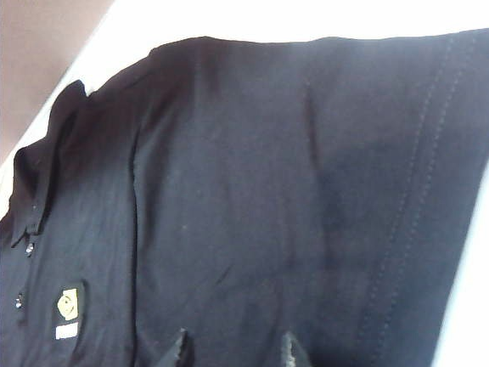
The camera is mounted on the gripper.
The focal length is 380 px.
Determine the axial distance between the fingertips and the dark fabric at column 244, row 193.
Something like 6.9 cm.
